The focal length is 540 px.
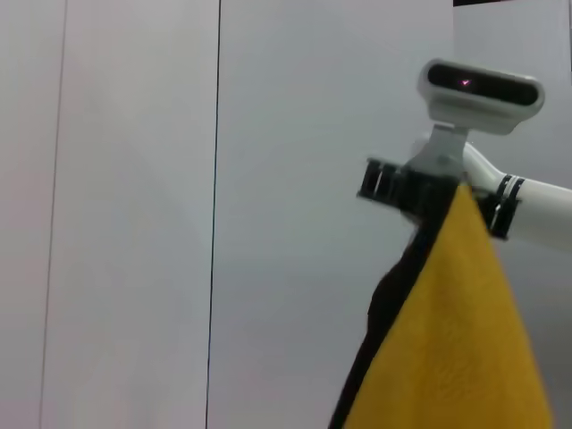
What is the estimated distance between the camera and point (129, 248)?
2.137 ft

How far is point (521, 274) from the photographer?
128.5 centimetres

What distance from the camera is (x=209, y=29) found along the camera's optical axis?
894 millimetres

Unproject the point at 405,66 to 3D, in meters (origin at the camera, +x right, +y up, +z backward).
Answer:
(0.197, 0.237, -0.863)

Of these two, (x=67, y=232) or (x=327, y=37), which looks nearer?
(x=67, y=232)

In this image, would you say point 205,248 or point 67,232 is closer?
point 67,232

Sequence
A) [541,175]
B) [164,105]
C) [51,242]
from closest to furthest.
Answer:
[51,242], [164,105], [541,175]

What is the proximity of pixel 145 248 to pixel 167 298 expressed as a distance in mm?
85

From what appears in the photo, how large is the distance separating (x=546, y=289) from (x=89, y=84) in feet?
3.607

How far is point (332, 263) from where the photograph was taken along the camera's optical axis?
0.826m

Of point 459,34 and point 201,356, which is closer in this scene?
point 201,356

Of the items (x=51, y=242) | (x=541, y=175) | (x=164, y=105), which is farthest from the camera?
(x=541, y=175)

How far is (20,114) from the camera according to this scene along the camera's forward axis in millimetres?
508

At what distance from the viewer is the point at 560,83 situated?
54.15 inches

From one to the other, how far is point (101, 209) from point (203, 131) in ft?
0.941

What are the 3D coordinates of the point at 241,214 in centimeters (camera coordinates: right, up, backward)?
(-6.1, 0.5, -86.6)

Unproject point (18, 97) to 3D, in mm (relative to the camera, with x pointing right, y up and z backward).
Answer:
(-244, 111, -512)

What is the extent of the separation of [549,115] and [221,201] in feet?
3.034

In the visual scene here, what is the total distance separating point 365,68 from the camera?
875 millimetres

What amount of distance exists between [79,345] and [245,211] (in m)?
0.370

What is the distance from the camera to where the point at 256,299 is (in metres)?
0.840

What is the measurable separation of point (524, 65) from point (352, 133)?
803mm

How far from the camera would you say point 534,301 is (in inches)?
49.97
